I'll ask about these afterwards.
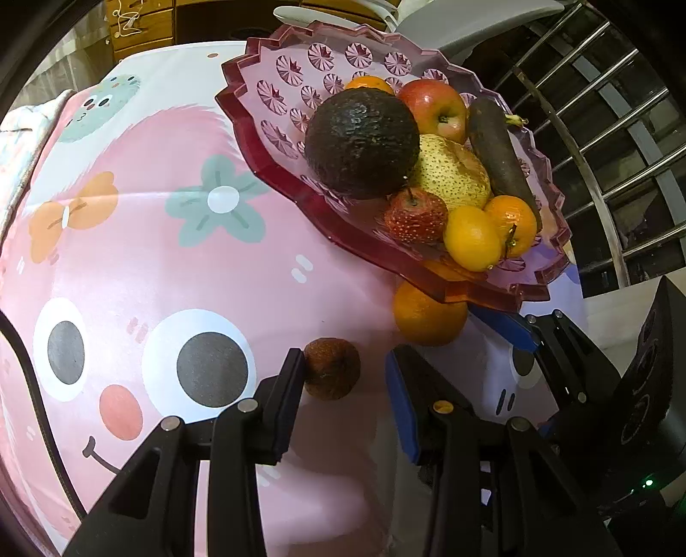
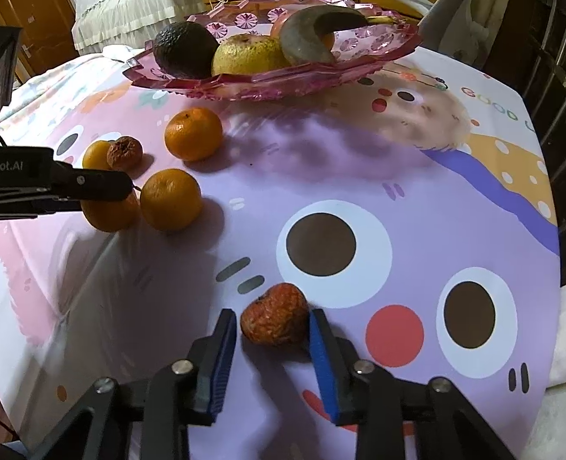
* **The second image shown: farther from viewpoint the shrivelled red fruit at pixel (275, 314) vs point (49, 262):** point (49, 262)
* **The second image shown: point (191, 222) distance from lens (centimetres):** 16.8
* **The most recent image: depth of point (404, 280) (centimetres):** 13.6
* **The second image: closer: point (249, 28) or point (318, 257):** point (318, 257)
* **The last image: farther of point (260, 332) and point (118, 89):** point (118, 89)
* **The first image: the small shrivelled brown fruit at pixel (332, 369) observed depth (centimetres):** 12.2
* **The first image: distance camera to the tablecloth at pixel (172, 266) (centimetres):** 13.1
